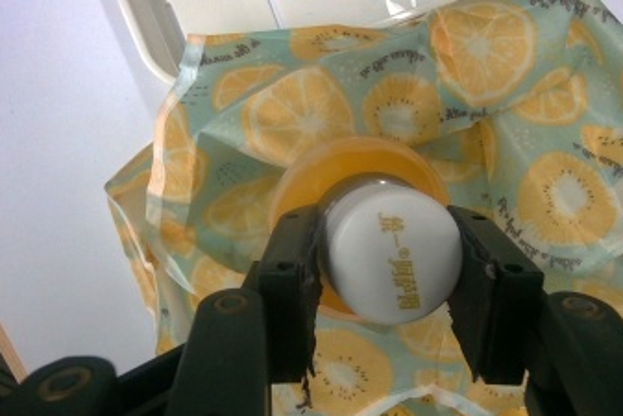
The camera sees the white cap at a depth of 89 mm.
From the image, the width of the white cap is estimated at 30 mm.
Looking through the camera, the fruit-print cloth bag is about 192 mm away.
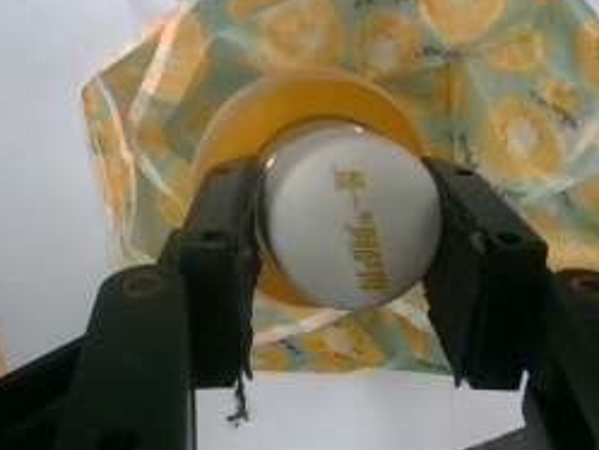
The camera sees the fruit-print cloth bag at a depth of 273 mm.
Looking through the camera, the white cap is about 89 mm away.
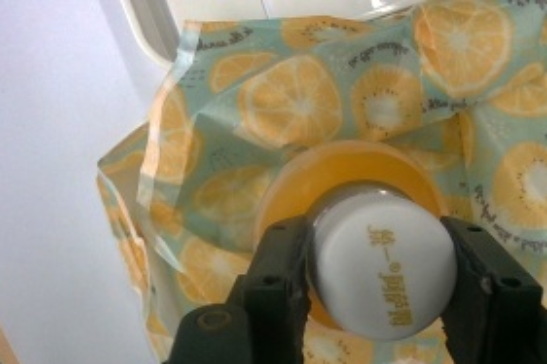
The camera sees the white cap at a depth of 89 mm.
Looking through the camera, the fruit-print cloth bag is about 214 mm away.
